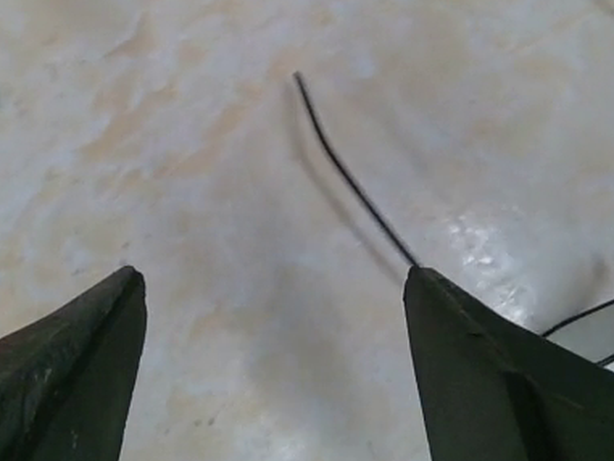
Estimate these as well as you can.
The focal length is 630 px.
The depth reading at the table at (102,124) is 10.8 inches.
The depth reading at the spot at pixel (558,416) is 2.8 inches.
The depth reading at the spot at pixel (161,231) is 10.6 inches.
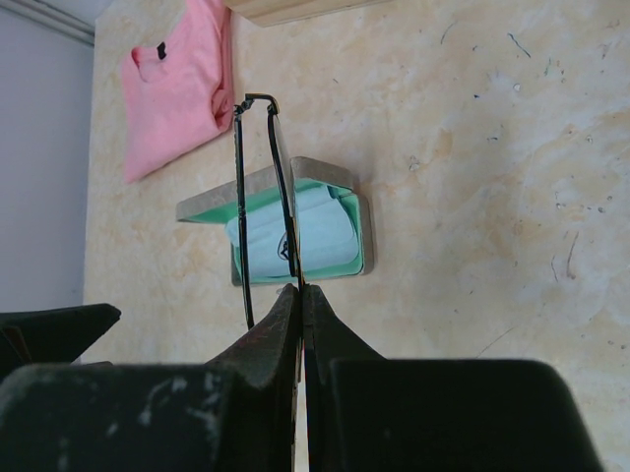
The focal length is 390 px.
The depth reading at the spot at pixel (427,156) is 11.3 inches.
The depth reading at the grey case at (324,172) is 10.8 inches.
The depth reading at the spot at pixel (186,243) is 19.1 inches.
